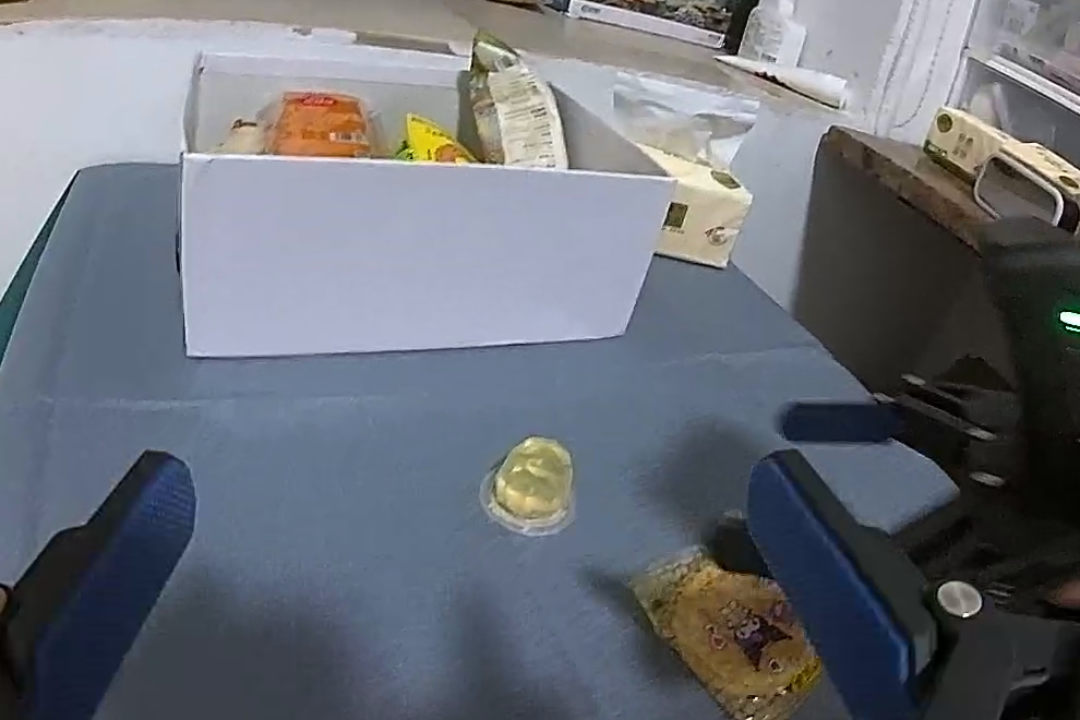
Query: Is the small yellow jelly cup at <534, 480> more than 20 millimetres in width?
Result: yes
Query: the tissue pack at <697, 216> or the blue-grey table at <294, 652> nearer to camera
Result: the blue-grey table
Query: In terms of depth, which comes first from the camera: the yellow wrapped snack packet at <730, 636> or the white box at <414, 243>?
Result: the yellow wrapped snack packet
